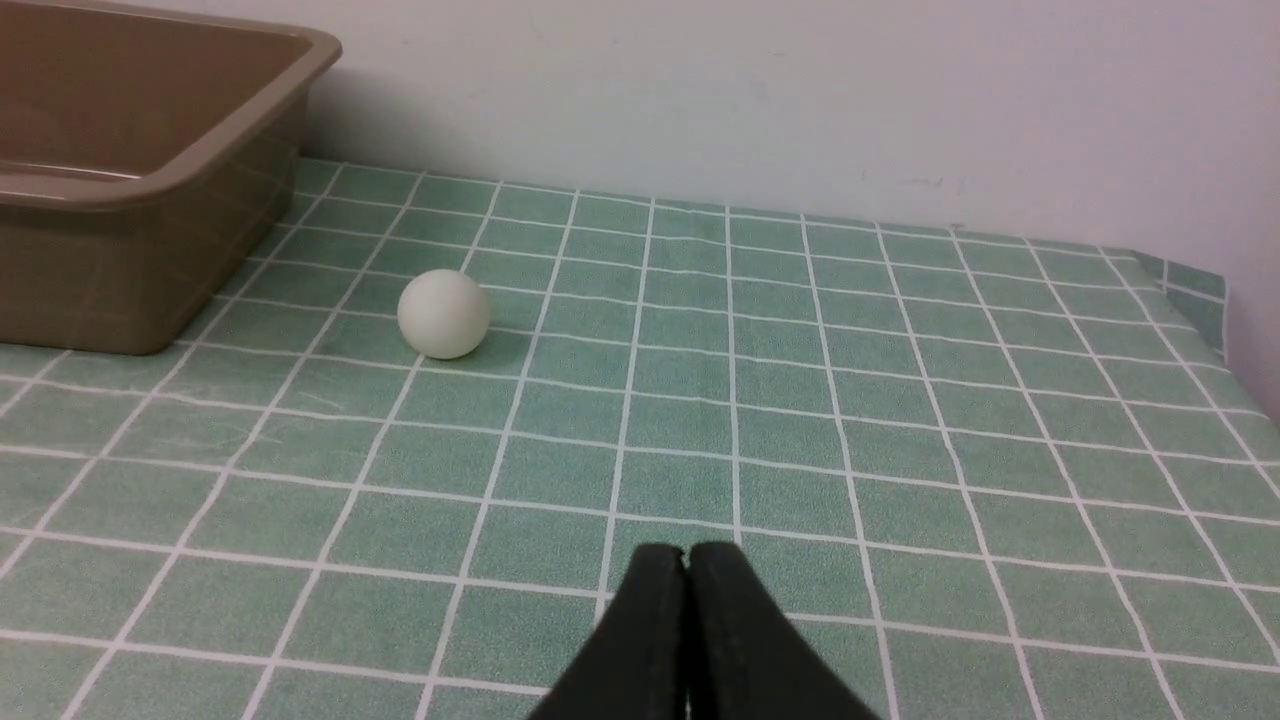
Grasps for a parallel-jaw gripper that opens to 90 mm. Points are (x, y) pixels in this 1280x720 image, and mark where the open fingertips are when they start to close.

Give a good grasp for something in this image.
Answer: [[373, 333], [509, 353]]

